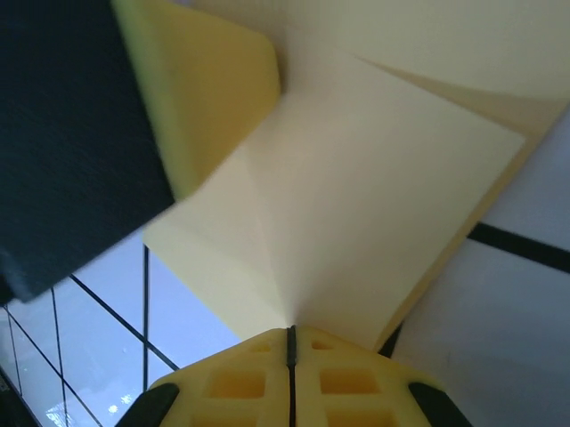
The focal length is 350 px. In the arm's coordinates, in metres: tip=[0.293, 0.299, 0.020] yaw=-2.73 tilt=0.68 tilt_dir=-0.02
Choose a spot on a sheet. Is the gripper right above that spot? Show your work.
Sheet: pixel (356, 169)
Going straight down, the gripper lands at: (310, 332)
Error right in the image: about 0.015 m
Error up in the image: about 0.046 m
Image right, in the arm's axes = (cos(yaw), sin(yaw)) = (cos(-2.73), sin(-2.73)) = (-0.916, -0.400)
Image up, in the arm's axes = (-sin(yaw), cos(yaw)) = (0.400, -0.916)
Move = error right * image right + error up * image up = 0.015 * (-0.916, -0.400) + 0.046 * (0.400, -0.916) = (0.005, -0.048) m
Goal = tip + move = (0.293, 0.299) + (0.005, -0.048) = (0.298, 0.251) m
Distance to move = sqrt(0.005^2 + (-0.048)^2) = 0.048 m
Lined up (within 0.02 m)? 0.048 >= 0.02, so no
